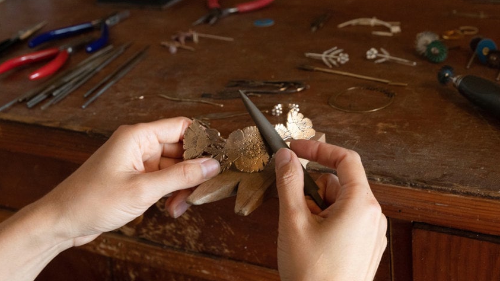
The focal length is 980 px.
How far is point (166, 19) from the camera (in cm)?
135.5
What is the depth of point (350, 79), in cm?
113.2
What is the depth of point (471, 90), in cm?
103.3
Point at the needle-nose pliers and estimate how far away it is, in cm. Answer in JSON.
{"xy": [226, 11], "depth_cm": 134.2}
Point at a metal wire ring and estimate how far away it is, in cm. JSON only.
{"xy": [357, 88], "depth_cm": 111.0}
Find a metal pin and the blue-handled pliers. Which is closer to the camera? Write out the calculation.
Metal pin: at (350, 74), depth: about 113.6 cm
Blue-handled pliers: at (82, 29), depth: about 133.3 cm
Compare the depths: 113.6 < 133.3
Closer to the camera: metal pin
